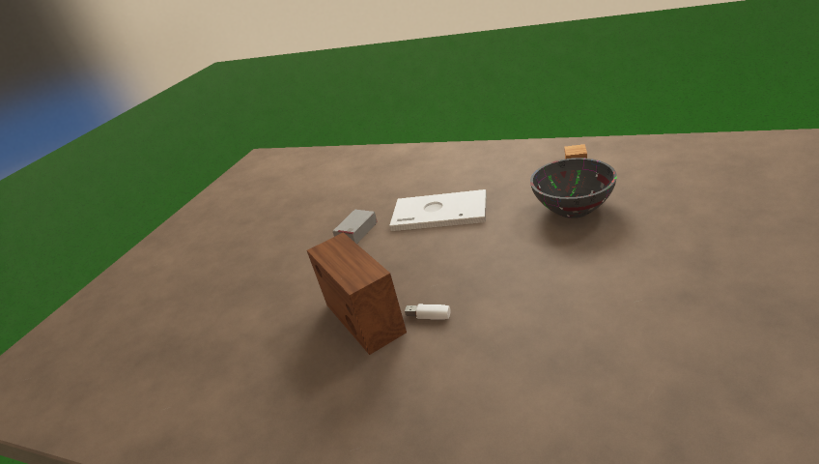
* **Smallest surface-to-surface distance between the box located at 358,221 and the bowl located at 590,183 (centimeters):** 19.3 cm
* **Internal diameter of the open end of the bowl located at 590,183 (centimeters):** 8.6 cm
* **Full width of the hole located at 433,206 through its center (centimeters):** 2.4 cm
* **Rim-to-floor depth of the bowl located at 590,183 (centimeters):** 3.4 cm
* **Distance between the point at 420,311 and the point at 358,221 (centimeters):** 18.7 cm
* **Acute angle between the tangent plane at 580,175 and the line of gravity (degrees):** 30 degrees
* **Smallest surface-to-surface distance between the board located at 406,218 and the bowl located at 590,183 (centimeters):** 6.1 cm
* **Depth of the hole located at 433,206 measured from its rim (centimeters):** 0.4 cm
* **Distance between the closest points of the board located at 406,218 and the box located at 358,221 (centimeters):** 2.1 cm
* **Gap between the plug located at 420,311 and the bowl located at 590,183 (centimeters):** 16.6 cm
